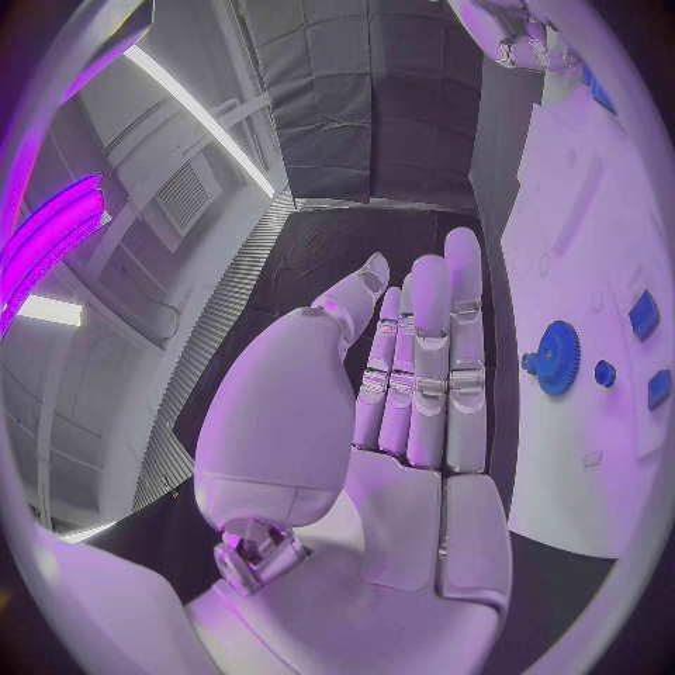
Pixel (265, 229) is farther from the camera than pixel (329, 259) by 0.360 meters.
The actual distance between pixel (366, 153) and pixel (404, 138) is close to 0.232 meters.
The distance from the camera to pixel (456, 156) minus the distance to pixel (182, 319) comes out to -0.402 meters.
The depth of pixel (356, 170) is 1.014 meters.
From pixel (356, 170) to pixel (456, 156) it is 0.596 meters.
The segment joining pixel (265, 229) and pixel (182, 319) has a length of 0.871 meters.
